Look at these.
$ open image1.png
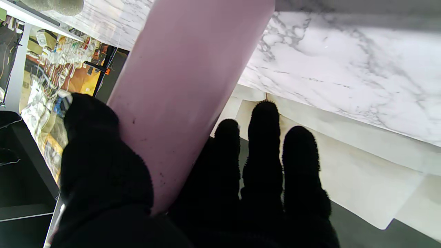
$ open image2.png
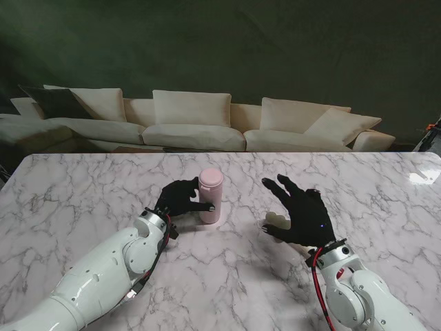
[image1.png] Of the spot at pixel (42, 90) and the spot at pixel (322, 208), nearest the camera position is the spot at pixel (322, 208).
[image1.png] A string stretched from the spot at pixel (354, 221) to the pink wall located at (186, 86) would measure 53.6 centimeters.
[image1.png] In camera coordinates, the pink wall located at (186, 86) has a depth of 9.1 centimeters.
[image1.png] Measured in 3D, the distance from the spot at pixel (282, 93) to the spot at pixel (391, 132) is 25.6 centimeters.
